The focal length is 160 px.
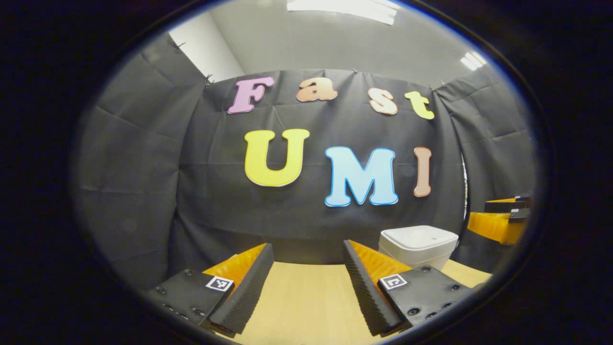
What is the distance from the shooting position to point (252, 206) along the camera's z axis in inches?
27.63

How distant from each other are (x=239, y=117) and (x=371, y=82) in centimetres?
83.4

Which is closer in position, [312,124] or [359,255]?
[359,255]

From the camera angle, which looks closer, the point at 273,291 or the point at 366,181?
the point at 273,291

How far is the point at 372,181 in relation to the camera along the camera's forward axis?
25.59 inches

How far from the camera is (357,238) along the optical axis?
0.65m

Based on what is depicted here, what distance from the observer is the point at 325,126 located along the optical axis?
27.88 inches

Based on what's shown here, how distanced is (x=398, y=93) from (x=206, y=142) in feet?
3.96

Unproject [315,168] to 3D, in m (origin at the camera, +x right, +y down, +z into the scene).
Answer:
(0.044, -0.047, 0.702)

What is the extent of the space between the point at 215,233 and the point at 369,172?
2.925 feet

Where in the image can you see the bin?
(417,245)

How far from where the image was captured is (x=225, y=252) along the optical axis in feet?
2.29

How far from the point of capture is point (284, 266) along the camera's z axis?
0.69m

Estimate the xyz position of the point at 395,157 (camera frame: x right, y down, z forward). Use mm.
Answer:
(426, -108, 636)

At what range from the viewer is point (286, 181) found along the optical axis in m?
0.69

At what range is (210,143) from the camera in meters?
0.76

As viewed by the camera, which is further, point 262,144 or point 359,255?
point 262,144

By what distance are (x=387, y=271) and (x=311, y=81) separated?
96.7cm
